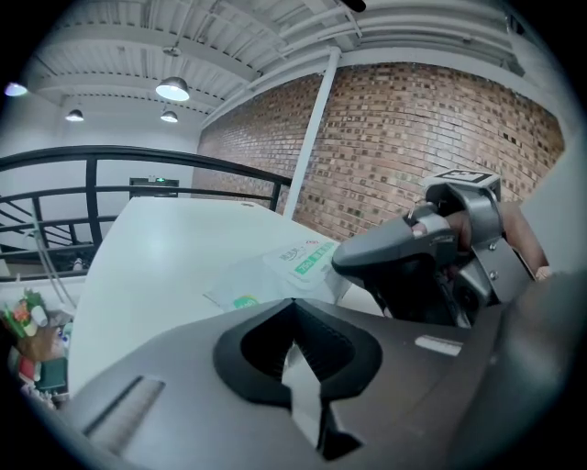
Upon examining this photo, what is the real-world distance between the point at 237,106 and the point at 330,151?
2.710m

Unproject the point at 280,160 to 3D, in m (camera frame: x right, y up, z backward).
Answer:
(-0.152, 0.846, -1.524)

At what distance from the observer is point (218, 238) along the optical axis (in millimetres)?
293

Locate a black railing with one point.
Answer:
(93, 174)

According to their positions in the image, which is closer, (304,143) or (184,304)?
(184,304)

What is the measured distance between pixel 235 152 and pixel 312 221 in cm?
202.2

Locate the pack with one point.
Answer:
(281, 271)

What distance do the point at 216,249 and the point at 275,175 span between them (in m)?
1.104

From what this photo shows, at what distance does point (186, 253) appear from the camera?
207 millimetres

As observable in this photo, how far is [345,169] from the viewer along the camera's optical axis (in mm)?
1059

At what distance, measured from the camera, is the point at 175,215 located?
0.330 metres

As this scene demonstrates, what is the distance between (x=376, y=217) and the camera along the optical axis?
0.941 m

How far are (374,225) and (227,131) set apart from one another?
331.8 centimetres

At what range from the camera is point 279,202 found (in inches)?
61.68

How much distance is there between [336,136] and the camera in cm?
106.9

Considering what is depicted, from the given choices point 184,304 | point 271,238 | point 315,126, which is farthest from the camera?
point 315,126

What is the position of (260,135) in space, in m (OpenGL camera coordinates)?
(-0.460, 1.384, -1.729)

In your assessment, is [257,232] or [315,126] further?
[315,126]

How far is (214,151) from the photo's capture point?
9.617 ft
